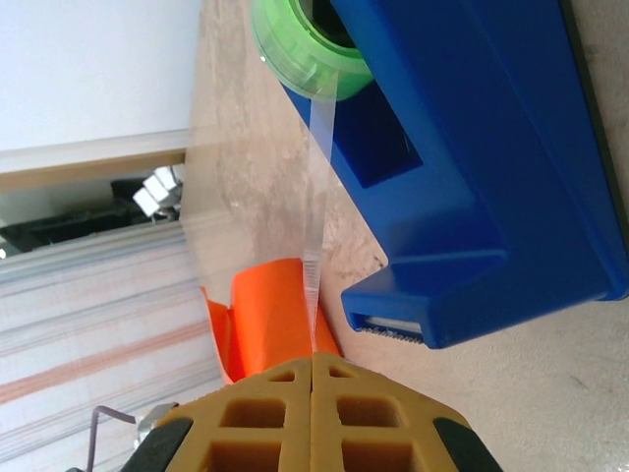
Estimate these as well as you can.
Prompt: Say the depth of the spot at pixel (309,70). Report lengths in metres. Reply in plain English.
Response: Around 0.099m.

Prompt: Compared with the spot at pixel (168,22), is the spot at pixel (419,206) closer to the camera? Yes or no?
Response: yes

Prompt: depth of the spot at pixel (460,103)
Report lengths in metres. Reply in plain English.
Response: It's 0.089m away.

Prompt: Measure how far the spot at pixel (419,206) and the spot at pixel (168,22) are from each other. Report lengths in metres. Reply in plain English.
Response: Straight line: 0.478m.

